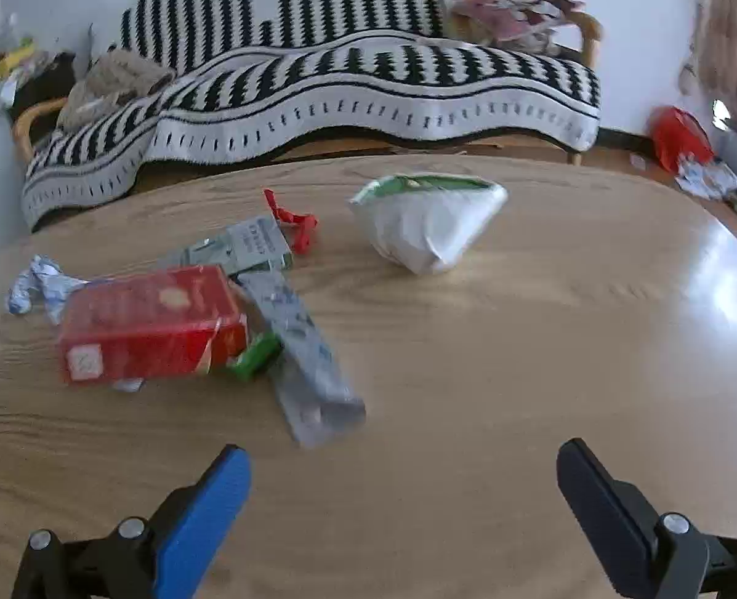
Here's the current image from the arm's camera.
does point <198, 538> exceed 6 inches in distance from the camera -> no
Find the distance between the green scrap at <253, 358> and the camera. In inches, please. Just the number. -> 7.0
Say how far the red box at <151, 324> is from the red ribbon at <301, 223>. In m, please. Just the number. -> 0.154
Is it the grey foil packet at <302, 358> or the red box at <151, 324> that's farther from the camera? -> grey foil packet
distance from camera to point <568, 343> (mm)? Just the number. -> 192
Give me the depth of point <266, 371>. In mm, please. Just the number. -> 193
